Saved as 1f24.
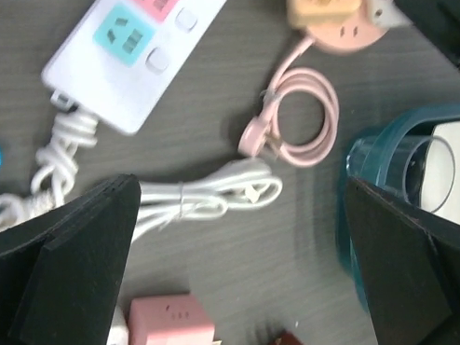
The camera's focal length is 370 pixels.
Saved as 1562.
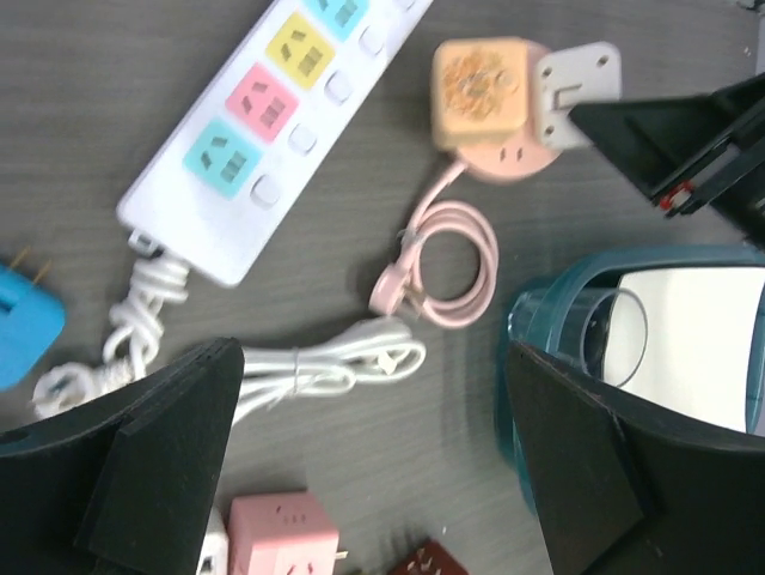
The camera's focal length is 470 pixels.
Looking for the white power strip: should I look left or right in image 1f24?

left

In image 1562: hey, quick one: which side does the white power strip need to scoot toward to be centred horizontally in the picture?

right

